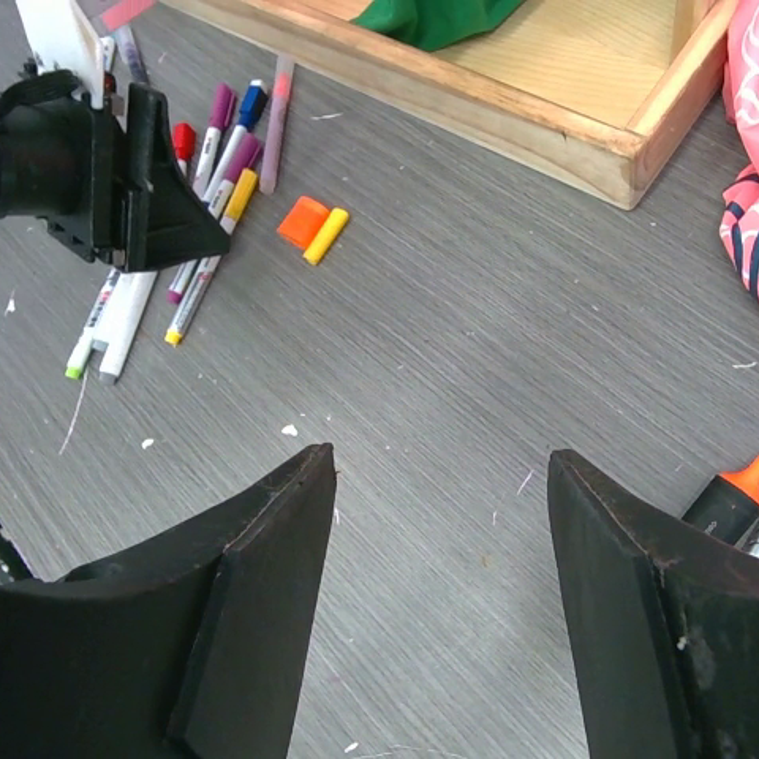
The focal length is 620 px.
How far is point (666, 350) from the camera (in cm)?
35.2
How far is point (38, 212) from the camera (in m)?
0.322
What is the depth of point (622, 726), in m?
0.088
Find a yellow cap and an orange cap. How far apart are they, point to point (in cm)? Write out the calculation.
Yellow cap: pixel (247, 181), depth ≈ 45.4 cm
Orange cap: pixel (750, 478), depth ≈ 31.0 cm
Offset in the image plane ≈ 35.8 cm
Depth offset = 45.4 - 31.0 = 14.4 cm
Distance = sqrt(offset in the image plane^2 + depth offset^2) = sqrt(35.8^2 + 14.4^2) = 38.6 cm
